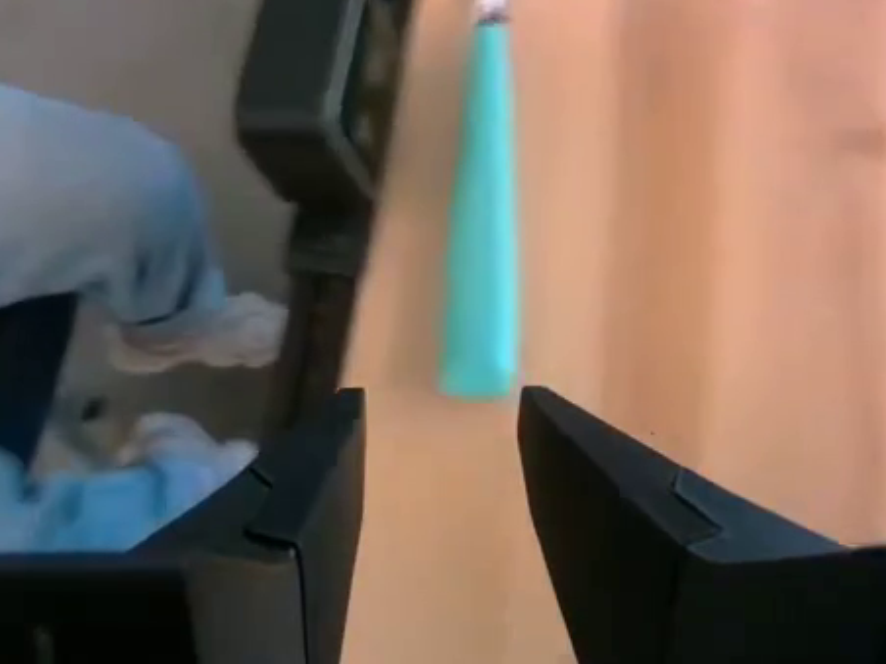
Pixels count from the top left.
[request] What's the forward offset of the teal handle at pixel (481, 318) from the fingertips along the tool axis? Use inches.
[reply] 2.2 inches
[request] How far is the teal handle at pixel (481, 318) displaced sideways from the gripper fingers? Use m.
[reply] 0.010 meters to the right
